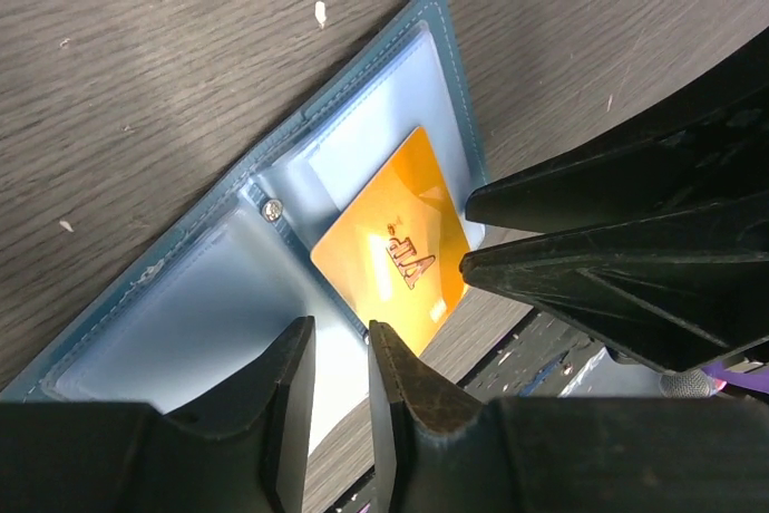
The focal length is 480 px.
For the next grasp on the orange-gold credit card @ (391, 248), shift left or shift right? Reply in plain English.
The orange-gold credit card @ (391, 248) is positioned to the gripper's right.
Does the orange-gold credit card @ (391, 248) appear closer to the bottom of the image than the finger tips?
No.
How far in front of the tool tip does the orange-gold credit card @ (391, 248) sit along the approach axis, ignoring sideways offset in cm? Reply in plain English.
In the gripper's forward direction, the gap from the tips to the orange-gold credit card @ (391, 248) measures 2.6 cm.
